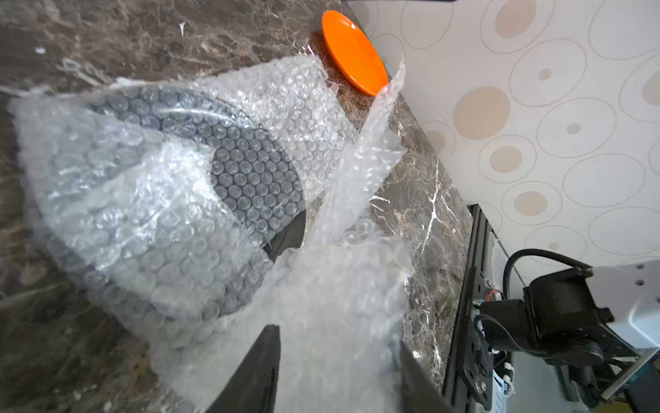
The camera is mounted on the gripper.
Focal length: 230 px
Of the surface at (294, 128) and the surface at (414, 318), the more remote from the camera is the surface at (414, 318).
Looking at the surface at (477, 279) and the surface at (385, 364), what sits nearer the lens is the surface at (385, 364).
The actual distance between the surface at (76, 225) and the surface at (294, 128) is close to 6.2 inches.
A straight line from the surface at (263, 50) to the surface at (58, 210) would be 9.5 inches long.
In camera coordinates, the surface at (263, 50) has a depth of 10.5 inches.
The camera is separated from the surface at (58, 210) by 4.0 inches.
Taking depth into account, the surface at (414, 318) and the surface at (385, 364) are 8.8 inches apart.
